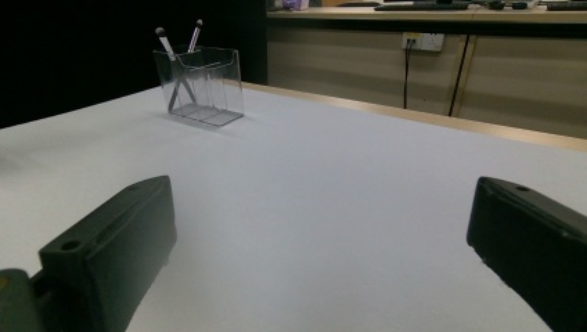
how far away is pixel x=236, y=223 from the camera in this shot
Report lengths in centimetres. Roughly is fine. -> ~26 cm
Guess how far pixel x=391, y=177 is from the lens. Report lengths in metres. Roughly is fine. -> ~0.31 m
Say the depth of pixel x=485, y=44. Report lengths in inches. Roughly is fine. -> ~50 in
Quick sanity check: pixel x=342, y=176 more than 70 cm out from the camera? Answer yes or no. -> no
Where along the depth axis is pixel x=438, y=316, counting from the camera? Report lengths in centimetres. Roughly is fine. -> ~18 cm
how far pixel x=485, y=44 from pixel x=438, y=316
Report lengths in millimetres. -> ~1444 mm
